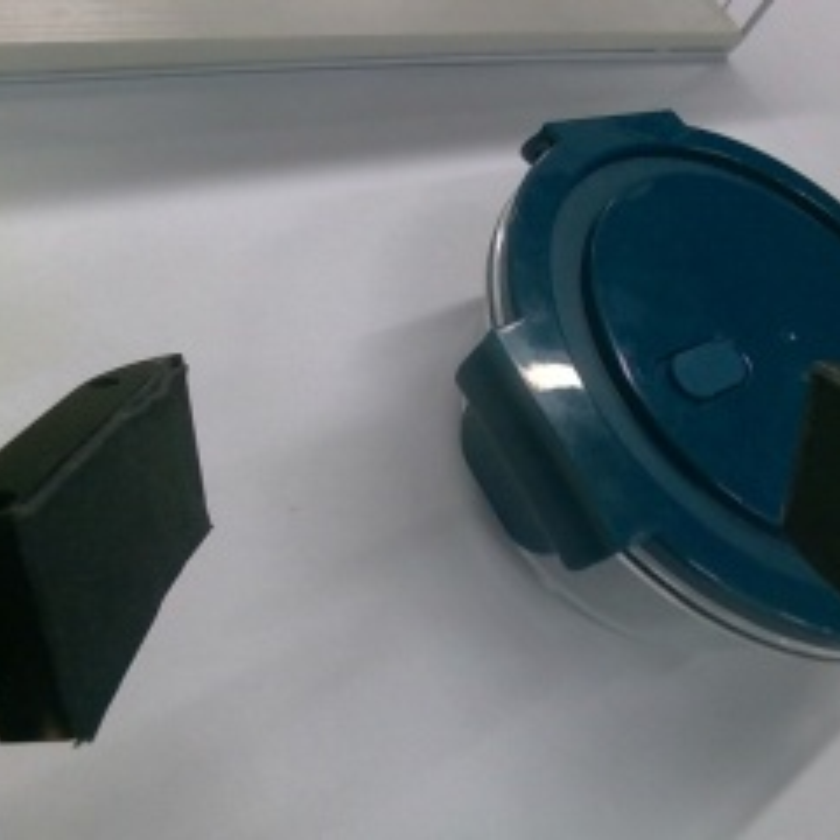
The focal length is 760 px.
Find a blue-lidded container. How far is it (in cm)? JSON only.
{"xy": [687, 274], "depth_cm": 18.1}
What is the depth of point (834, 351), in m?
0.189
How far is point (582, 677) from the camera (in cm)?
19.8
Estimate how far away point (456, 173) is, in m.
0.278
